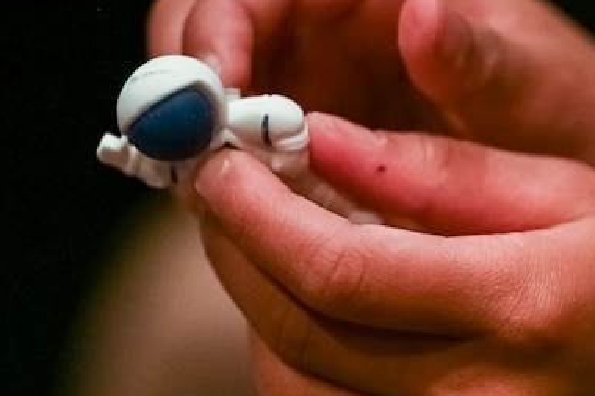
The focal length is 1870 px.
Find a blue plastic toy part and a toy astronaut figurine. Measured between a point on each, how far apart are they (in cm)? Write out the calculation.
Blue plastic toy part: at (176, 126), depth ≈ 29.2 cm
Toy astronaut figurine: at (207, 124), depth ≈ 29.6 cm
Gap across the image ≈ 0.4 cm
Depth gap = 29.6 − 29.2 = 0.4 cm
Straight-line distance = √(gap across the image² + depth gap²) = √(0.4² + 0.4²) = 0.6 cm
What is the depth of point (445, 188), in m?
0.32
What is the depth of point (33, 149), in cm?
36.2
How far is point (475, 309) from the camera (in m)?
0.30
